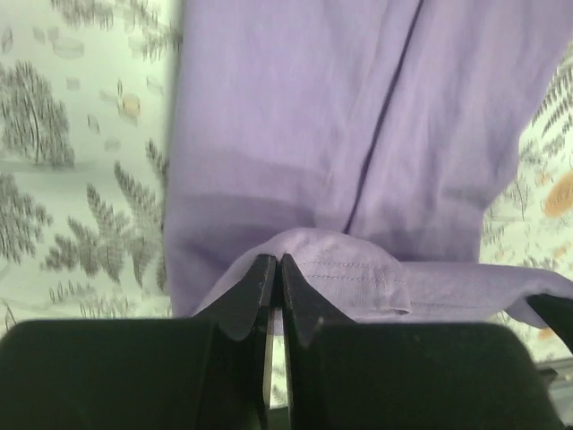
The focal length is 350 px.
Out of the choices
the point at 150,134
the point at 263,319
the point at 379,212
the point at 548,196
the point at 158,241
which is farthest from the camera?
the point at 548,196

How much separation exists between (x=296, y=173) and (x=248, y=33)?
0.076m

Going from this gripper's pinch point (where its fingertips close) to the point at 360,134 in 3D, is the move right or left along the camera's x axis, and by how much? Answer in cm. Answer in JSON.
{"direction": "right", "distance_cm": 4.9}

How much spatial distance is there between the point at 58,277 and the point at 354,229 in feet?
0.582

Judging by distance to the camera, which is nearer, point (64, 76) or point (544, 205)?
point (64, 76)

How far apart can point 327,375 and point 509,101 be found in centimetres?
26.9

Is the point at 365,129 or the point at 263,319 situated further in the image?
the point at 365,129

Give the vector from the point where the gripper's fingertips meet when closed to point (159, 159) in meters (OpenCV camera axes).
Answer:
(-0.060, -0.048, 0.030)

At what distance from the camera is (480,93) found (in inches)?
8.71

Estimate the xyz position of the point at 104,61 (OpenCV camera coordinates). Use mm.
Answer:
(-76, -68, 151)

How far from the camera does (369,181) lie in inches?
8.68

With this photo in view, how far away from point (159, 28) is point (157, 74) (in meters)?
0.019

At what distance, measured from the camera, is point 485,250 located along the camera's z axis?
311 millimetres

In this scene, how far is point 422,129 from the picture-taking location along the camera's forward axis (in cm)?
22.0

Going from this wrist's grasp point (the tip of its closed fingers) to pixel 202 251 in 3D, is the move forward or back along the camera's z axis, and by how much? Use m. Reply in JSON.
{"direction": "forward", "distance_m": 0.055}

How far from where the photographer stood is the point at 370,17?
0.177 m

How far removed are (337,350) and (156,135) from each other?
16.5 cm

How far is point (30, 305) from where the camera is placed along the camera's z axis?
19.2 cm

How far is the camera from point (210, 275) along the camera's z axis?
20.9 centimetres

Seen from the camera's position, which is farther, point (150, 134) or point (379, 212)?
point (379, 212)

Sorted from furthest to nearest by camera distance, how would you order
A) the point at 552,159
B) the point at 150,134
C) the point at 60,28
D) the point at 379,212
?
the point at 552,159
the point at 379,212
the point at 150,134
the point at 60,28

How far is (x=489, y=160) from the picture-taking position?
0.817 feet

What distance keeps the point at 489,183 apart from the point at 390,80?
0.400 feet

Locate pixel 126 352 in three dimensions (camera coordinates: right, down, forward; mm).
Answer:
(-14, 12, 31)

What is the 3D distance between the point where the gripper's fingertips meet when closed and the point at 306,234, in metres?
0.022

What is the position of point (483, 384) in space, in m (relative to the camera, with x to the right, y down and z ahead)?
(0.017, 0.014, 0.029)

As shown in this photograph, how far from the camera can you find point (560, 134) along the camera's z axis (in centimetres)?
27.2
